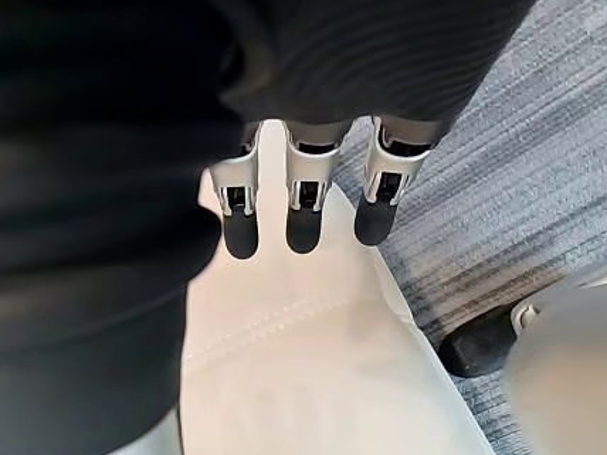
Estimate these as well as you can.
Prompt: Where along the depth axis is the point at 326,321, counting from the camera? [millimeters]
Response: 281 millimeters.

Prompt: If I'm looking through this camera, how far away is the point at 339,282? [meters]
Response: The camera is 0.305 meters from the point at 339,282.

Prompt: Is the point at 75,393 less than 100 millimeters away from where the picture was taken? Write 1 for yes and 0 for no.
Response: 1

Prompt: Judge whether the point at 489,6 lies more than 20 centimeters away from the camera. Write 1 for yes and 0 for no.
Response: 0

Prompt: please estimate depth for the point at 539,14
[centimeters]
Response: Somewhere near 63.6 centimeters.

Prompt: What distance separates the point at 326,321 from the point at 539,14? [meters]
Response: Looks like 0.578 meters.

